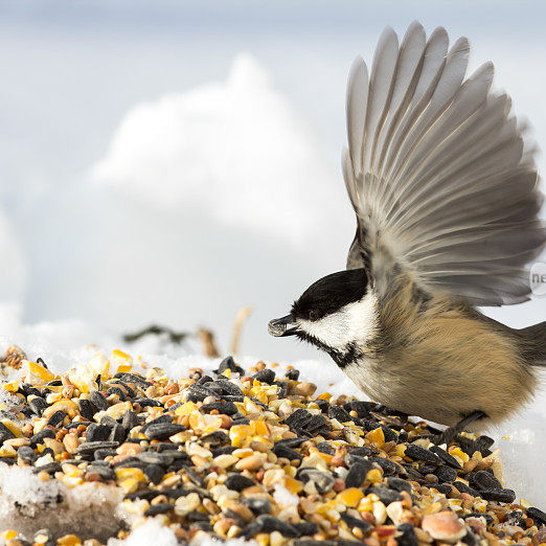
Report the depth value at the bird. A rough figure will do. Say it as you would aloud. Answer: thirteen inches
